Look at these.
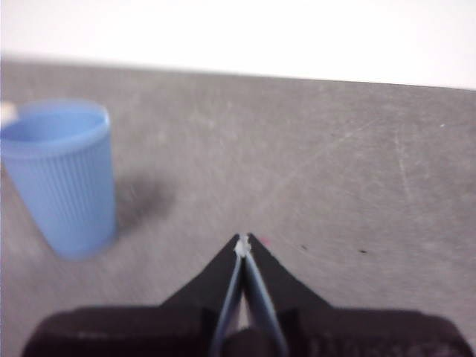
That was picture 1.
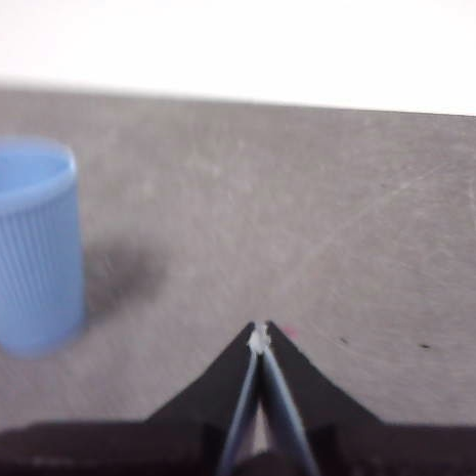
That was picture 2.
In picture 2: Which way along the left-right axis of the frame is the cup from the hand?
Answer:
left
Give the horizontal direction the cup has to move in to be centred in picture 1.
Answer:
right
